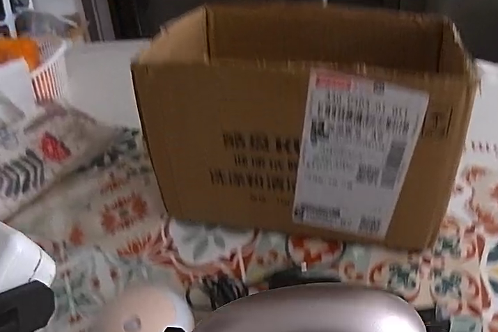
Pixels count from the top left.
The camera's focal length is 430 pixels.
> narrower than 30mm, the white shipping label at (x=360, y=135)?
No
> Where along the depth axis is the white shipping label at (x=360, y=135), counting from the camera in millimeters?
281mm, roughly.
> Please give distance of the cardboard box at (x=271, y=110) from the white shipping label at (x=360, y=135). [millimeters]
I'd say 62mm.
